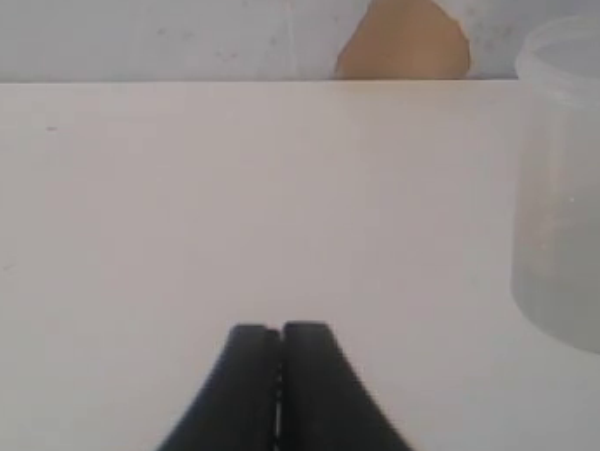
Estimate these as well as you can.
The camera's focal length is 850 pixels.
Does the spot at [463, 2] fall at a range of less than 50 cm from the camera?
no
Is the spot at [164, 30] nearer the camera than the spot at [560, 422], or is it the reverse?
spot at [560, 422]
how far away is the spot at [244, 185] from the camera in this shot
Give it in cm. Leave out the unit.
56.4
